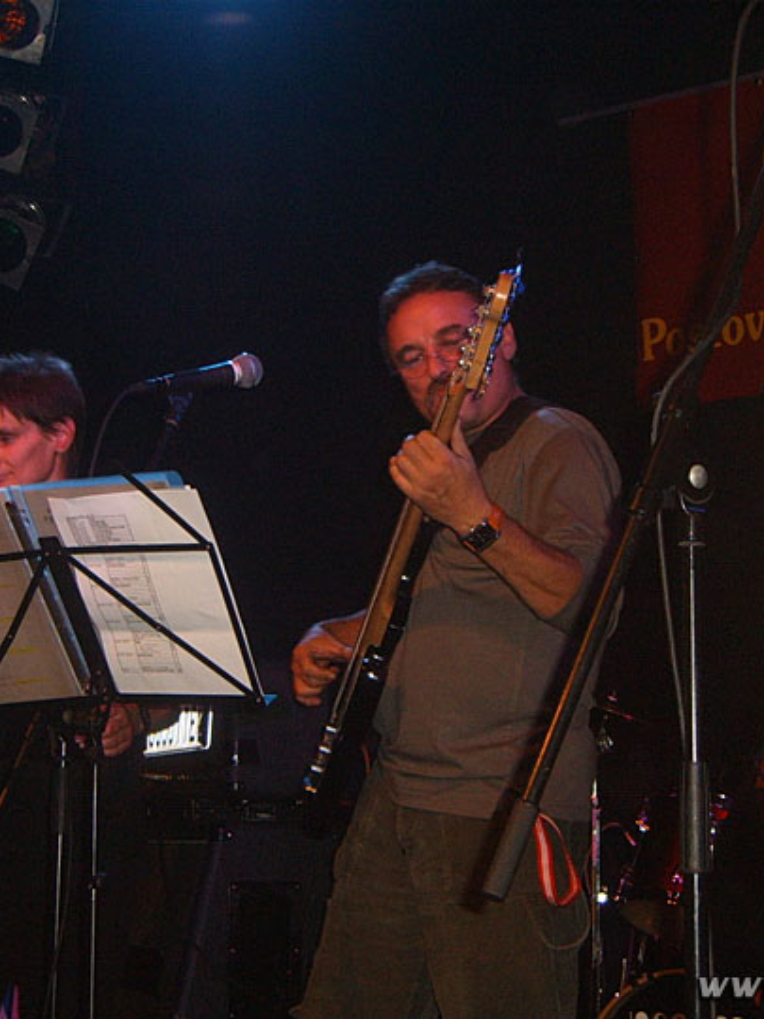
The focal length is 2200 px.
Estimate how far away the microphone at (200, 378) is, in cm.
310.0
